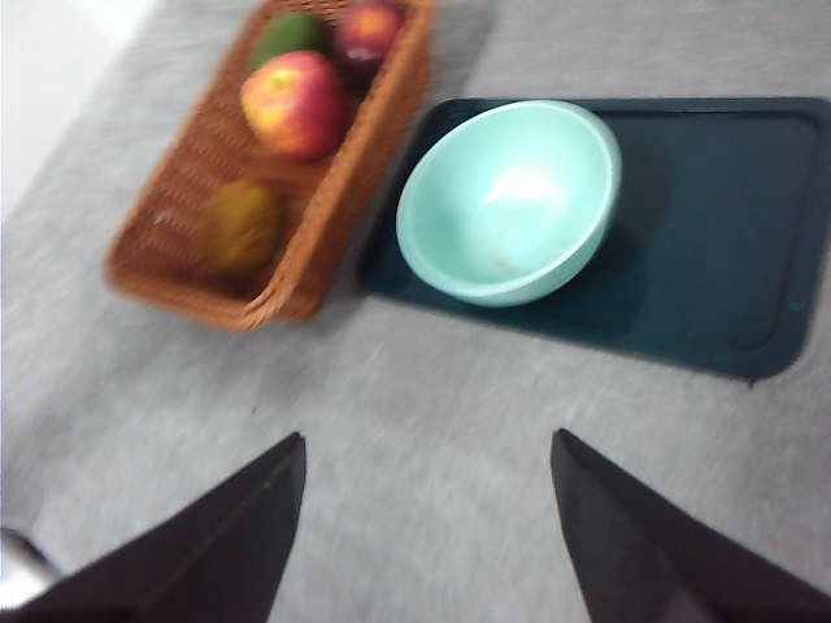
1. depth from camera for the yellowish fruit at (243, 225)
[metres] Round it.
0.43
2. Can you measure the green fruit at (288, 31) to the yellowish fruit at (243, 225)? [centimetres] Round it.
16
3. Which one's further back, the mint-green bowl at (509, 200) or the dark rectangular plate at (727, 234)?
mint-green bowl
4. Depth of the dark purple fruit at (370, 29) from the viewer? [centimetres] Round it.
42
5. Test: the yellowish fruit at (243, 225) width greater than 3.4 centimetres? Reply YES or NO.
YES.
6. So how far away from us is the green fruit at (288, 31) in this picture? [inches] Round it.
18
